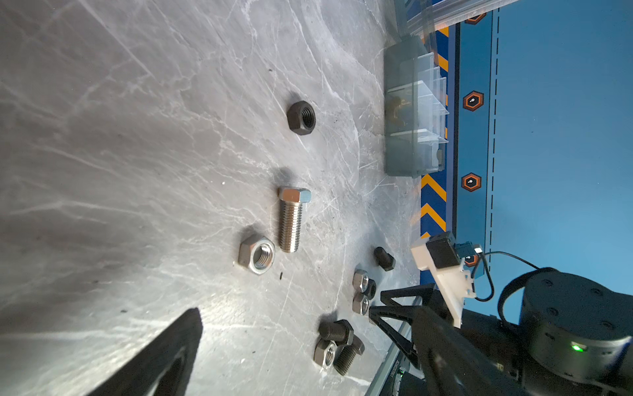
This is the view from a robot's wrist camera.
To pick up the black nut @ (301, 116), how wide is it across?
26 mm
